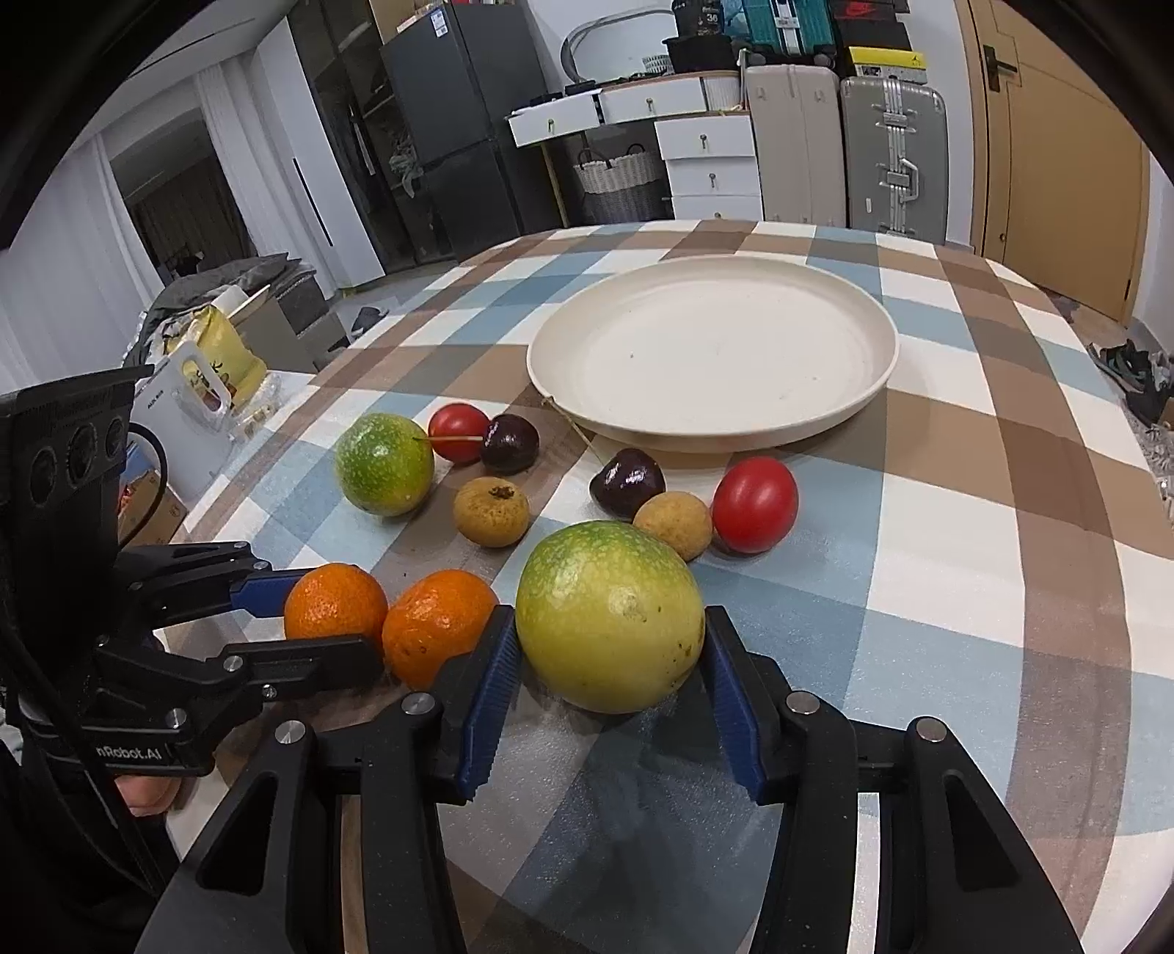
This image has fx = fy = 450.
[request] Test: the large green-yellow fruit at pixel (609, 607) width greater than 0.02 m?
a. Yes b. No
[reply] a
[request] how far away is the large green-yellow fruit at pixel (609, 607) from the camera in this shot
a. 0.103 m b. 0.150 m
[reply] a
